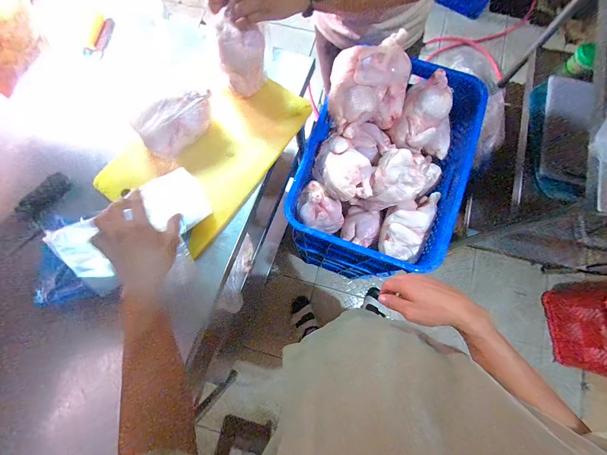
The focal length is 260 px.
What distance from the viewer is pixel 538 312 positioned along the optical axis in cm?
144.8

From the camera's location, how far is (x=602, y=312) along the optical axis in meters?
1.199

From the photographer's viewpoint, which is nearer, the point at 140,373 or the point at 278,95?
the point at 140,373

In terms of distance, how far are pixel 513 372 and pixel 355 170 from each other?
16.75 inches

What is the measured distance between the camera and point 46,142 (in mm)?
677

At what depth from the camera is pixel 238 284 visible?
871 mm

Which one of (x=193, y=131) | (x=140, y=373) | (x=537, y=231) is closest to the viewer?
(x=140, y=373)

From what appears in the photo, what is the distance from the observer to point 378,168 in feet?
2.038

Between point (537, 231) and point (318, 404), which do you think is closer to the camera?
point (318, 404)

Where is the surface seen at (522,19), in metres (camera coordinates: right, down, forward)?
(1.508, -1.436, 1.816)

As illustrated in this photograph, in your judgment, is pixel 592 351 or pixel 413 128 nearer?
pixel 413 128

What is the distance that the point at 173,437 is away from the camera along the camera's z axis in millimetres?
322

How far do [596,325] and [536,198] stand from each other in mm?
783

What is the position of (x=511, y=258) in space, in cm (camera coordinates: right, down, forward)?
(107.8, 16.1, 136.5)

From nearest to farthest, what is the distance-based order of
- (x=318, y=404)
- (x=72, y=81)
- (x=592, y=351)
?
1. (x=318, y=404)
2. (x=72, y=81)
3. (x=592, y=351)

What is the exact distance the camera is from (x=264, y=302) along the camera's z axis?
53.37 inches

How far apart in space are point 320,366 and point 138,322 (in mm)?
267

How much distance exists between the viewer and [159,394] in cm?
33.7

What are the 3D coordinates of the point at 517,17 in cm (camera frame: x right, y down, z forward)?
(149.3, -146.6, 183.7)

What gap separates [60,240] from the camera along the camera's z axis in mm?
457

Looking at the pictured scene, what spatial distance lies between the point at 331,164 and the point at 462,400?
1.567 ft

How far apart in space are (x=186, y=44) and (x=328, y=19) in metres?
0.416

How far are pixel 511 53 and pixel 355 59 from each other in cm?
177.0
